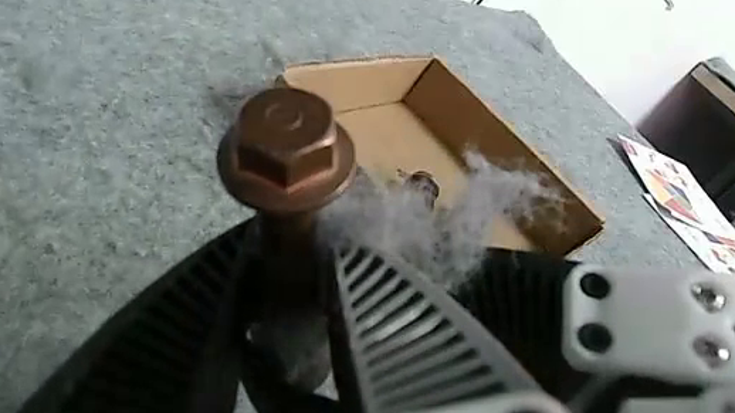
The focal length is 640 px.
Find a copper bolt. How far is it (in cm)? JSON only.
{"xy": [287, 152], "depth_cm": 9.8}
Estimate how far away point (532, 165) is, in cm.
43.6
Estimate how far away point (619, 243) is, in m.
0.498
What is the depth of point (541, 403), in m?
0.081
